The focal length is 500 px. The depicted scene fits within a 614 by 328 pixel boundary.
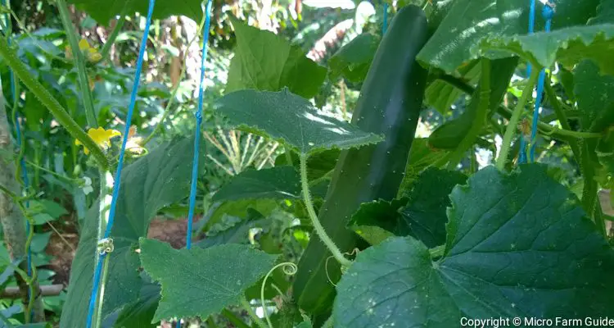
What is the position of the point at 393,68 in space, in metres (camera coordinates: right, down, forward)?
(0.09, -0.10, 0.55)

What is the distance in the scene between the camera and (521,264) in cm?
35

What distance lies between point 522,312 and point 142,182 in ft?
1.50

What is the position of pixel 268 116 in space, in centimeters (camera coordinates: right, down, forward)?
(-4, -5, 48)

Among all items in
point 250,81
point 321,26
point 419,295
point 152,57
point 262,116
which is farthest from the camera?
point 321,26

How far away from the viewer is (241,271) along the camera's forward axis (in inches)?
15.7

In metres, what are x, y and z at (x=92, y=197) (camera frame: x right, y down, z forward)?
(-0.59, 0.09, 1.38)

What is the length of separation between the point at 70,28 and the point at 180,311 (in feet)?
1.40

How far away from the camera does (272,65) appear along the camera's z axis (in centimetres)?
72

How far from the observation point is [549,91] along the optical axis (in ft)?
1.90

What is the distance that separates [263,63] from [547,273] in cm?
49

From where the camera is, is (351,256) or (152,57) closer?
(351,256)

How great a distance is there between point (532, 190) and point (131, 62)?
437cm

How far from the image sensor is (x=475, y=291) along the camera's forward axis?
35 cm

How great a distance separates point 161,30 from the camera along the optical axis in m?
3.86

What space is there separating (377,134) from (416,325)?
0.25 meters

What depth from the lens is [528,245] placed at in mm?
358

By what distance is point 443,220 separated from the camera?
497 mm

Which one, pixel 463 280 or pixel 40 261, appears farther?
pixel 40 261

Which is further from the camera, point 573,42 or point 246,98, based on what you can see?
point 246,98

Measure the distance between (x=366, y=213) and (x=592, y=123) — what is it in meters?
0.29

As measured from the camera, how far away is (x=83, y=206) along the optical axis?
61.9 inches

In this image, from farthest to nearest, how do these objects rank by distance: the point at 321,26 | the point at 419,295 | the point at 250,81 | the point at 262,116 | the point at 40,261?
the point at 321,26
the point at 40,261
the point at 250,81
the point at 262,116
the point at 419,295
